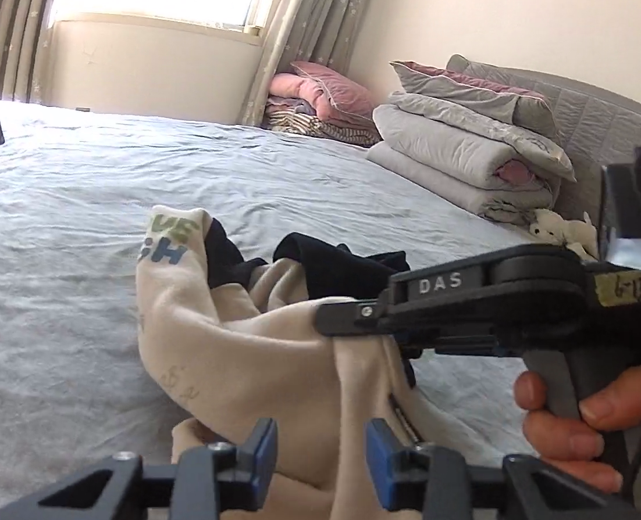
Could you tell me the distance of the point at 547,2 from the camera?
5.401 ft

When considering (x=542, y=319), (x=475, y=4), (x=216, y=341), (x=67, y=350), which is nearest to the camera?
(x=542, y=319)

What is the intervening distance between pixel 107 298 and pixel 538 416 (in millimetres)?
355

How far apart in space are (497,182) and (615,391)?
125.6 cm

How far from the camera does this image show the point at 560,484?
7.1 cm

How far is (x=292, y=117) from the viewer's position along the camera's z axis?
7.807 ft

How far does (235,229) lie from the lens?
602 mm

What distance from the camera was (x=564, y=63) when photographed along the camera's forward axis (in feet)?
5.327

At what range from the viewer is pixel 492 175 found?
1268 millimetres

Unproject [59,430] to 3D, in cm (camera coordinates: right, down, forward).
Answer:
(-16.1, 9.8, 21.6)

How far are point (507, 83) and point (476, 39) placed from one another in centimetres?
41.9

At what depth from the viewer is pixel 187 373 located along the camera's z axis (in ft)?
0.690

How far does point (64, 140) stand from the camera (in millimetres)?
878

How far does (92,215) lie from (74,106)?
2.086 metres

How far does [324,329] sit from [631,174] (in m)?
0.168

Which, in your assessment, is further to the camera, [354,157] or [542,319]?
[354,157]

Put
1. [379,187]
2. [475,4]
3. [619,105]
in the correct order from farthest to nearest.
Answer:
[475,4]
[619,105]
[379,187]

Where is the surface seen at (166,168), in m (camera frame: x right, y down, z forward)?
(-0.309, -0.193, 0.832)

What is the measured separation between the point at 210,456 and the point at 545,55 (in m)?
2.201

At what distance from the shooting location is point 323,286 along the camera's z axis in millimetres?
337

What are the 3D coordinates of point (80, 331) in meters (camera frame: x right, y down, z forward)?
(-0.193, 0.052, 0.309)

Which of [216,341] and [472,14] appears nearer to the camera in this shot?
[216,341]
